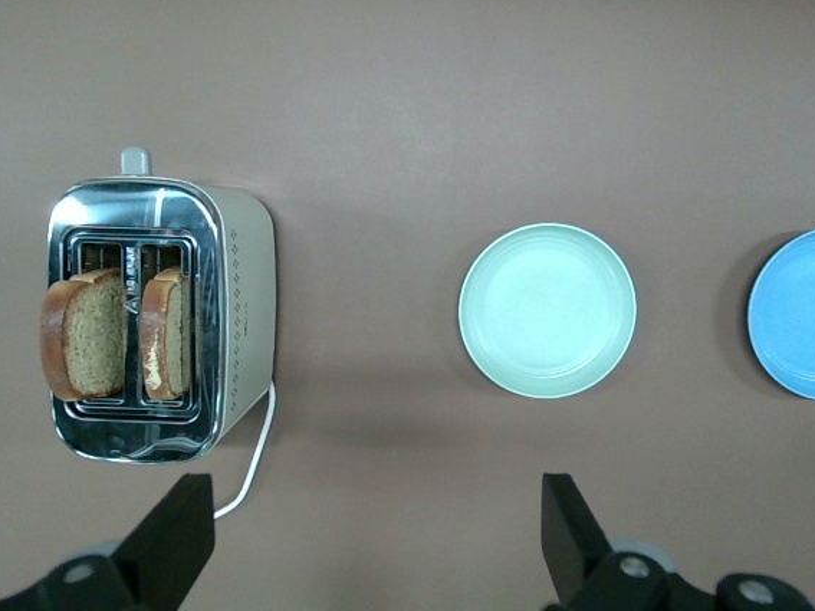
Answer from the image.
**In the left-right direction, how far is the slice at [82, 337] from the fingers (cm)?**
25.9 cm to the left, more or less.

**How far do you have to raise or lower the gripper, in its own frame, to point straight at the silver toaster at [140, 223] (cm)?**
Go 7.6 cm up.

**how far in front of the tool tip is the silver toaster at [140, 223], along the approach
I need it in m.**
Around 0.308 m forward.

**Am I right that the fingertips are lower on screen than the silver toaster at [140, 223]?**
Yes.

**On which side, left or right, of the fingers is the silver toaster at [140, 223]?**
From what I can see, left.

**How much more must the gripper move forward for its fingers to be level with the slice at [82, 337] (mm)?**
The slice at [82, 337]: 284 mm.

